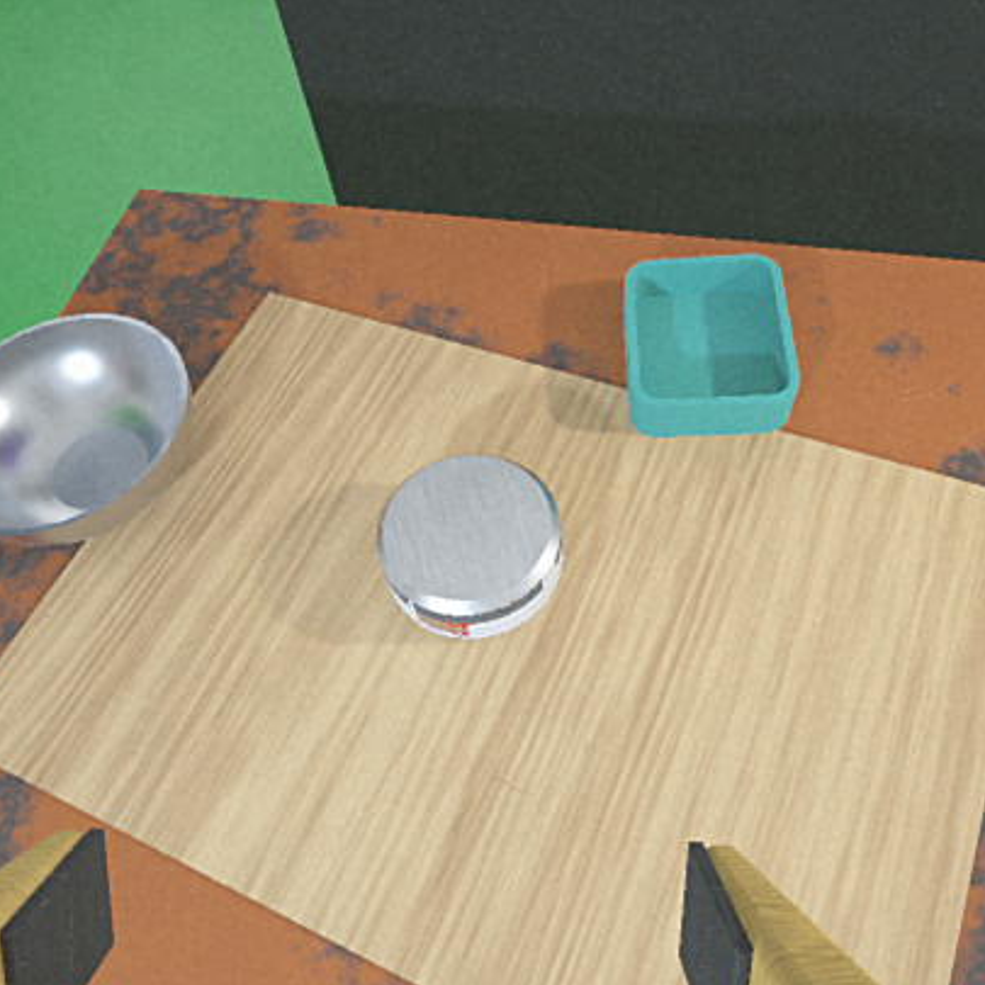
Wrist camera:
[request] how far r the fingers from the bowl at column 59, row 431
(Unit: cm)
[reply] It measures 44.1 centimetres.
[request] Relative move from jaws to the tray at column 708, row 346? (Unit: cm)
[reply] It needs 13.3 centimetres to the right, 8.5 centimetres up and 36.8 centimetres forward.
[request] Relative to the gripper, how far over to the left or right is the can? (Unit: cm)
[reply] That's 0.6 centimetres to the right.
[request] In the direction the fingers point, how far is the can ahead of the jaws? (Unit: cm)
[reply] Something like 26.5 centimetres.
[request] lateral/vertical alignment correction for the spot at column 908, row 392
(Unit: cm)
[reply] The move is 23.0 centimetres to the right and 6.1 centimetres up.
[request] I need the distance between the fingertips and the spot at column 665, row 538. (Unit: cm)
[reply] It measures 31.3 centimetres.
